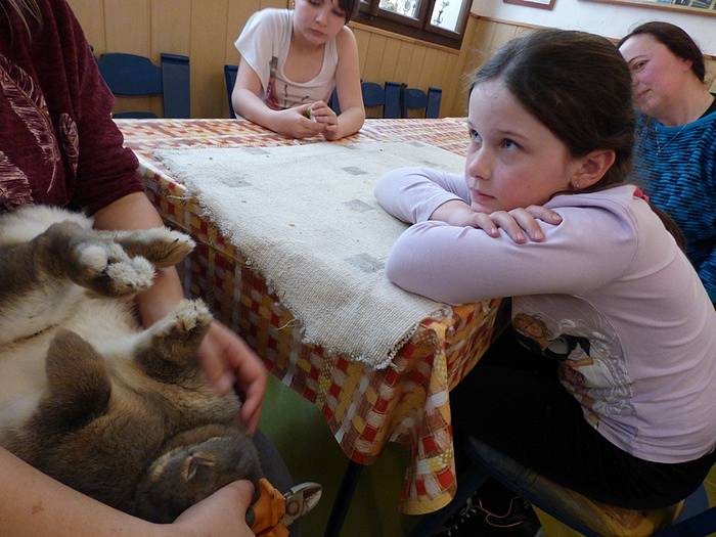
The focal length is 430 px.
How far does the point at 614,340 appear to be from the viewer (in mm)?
677

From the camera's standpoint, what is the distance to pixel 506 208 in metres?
0.70

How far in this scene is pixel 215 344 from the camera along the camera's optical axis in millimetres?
626

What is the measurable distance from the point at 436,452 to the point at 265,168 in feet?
1.93

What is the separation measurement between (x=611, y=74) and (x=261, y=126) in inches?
34.9

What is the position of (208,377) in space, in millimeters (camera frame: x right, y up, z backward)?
(-212, -155, -606)

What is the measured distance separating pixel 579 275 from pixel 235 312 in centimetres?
54

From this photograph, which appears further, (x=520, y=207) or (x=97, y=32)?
(x=97, y=32)

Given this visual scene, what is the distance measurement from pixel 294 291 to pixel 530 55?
499mm

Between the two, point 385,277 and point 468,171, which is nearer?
point 385,277

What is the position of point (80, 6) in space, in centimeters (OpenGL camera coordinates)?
(-111, 105, -172)

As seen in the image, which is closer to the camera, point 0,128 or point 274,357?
point 0,128

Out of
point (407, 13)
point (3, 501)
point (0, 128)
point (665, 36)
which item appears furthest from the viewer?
point (407, 13)

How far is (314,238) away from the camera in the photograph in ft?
2.06

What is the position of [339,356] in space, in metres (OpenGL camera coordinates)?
(-0.03, -0.12, -0.57)

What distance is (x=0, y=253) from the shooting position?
0.54 meters

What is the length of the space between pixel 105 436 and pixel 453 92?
173 inches

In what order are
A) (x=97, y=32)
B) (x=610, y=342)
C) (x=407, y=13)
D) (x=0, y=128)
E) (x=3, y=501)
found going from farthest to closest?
(x=407, y=13)
(x=97, y=32)
(x=610, y=342)
(x=0, y=128)
(x=3, y=501)

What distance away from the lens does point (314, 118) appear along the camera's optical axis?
119cm

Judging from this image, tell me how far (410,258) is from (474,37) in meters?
4.34

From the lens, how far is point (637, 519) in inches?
28.1

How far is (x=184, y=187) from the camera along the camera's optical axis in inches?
28.5

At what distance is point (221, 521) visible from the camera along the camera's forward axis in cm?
42
